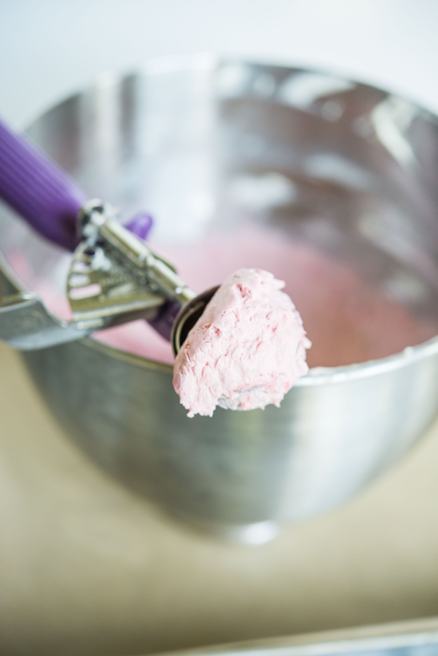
### So how far away from us is the pink frosting scoop at column 242, row 348 in this picture? Use cm.
30.8 cm.

### How far back from the lens is pixel column 87, row 251? Use cm.
39.1 cm.

### What's the camera depth reading for pixel column 263, row 446? Use cm.
36.7 cm.

### For this image, determine the depth of pixel column 340, row 381. Use cm.
34.5 cm.

### distance the pink frosting scoop at column 242, row 348 and pixel column 263, row 446
Use cm.
7.2 cm.

